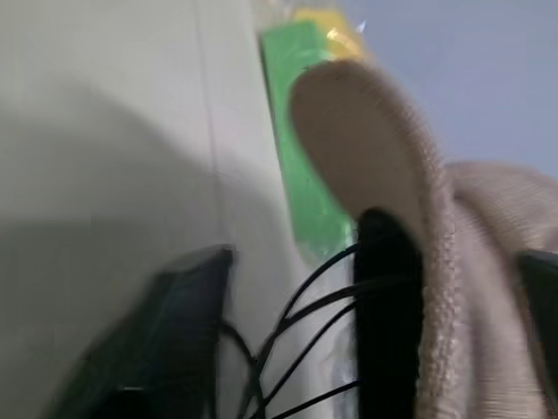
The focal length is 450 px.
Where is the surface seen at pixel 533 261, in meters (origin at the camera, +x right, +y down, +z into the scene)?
(0.052, 0.011, 0.088)

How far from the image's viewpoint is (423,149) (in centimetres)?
8.5

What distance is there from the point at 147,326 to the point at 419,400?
44mm

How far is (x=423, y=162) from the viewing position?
0.278ft

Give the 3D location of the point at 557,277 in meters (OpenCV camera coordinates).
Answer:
(0.053, 0.013, 0.081)

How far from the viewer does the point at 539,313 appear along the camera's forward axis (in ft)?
0.274

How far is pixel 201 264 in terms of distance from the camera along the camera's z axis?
0.089 m

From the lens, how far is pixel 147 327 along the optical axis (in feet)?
0.221

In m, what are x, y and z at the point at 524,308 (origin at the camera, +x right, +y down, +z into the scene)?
(0.059, 0.024, 0.103)

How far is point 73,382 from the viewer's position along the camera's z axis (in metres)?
0.062

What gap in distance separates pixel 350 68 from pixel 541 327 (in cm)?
6.6

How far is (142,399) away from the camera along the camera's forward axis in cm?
6.1

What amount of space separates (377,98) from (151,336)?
0.208ft

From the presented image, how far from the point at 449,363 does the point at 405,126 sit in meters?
0.045

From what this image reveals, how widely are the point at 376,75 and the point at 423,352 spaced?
57 millimetres

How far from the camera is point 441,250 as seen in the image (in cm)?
8.0

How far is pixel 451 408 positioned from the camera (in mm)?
68

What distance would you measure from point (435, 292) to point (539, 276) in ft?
0.089
